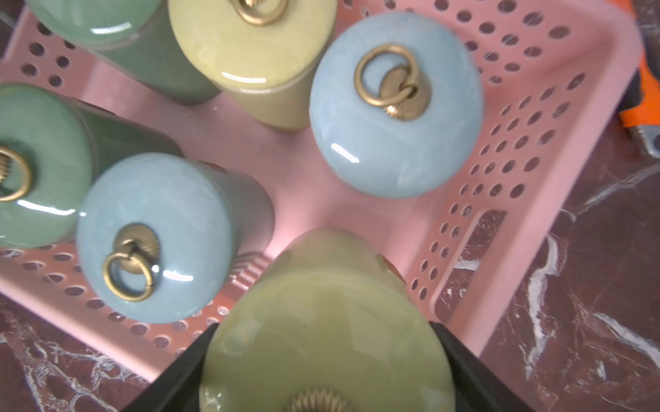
estimated depth of the pink basket - 12.7 centimetres.
camera range to the blue tea canister at pixel (397, 102) - 9.3 centimetres.
object width the blue tea canister at pixel (397, 102) - 7.7 centimetres.
